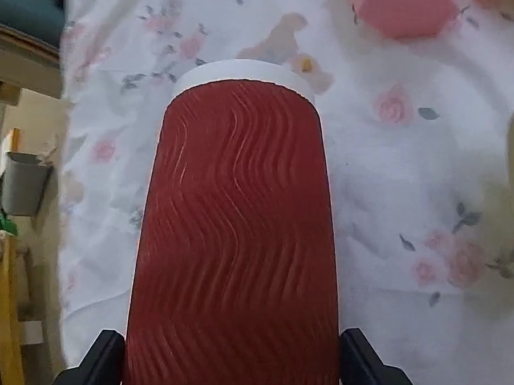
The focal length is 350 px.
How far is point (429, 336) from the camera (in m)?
0.132
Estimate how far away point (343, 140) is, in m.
0.162
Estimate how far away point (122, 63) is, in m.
0.259
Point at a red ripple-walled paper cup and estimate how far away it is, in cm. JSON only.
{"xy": [239, 275], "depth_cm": 8.6}
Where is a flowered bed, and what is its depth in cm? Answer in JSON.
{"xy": [188, 7], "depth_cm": 22.4}
